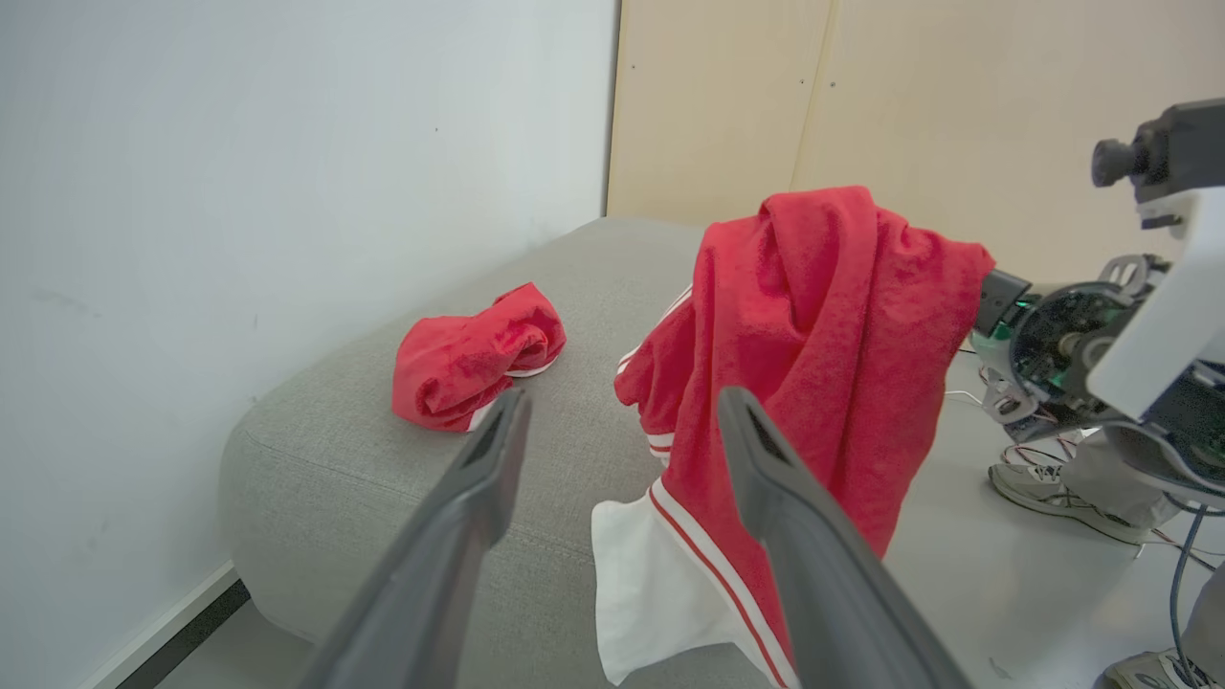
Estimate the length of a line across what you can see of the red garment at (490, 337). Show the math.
Real size: about 15.9 cm
Endpoints: (398, 414), (542, 295)
Size in pixels = sqrt((542 - 398)^2 + (414 - 295)^2) = 187 px
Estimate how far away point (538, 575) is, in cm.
33.8
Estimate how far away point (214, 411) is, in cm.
51.6
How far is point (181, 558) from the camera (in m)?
0.509
